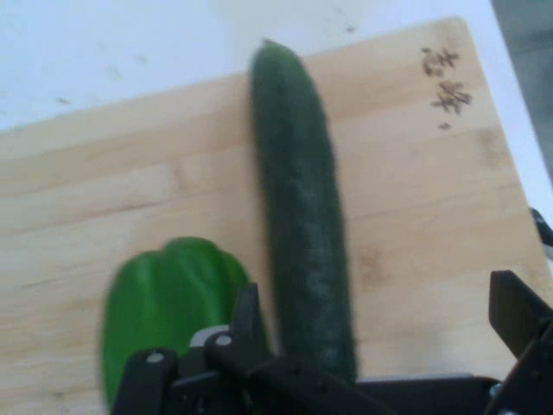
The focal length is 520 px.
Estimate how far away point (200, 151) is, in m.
0.302
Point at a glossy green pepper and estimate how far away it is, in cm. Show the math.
Position in the image: (174, 291)
Opposite edges: (101, 347), (230, 255)
Span in the image = √((230 - 101)² + (347 - 255)²) = 158 px
Actual span ≈ 6.9 cm
Distance = focal length × actual span / span in the image = 520 × 6.9 / 158 = 22.7 cm
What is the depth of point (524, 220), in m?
0.261
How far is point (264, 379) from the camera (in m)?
0.107
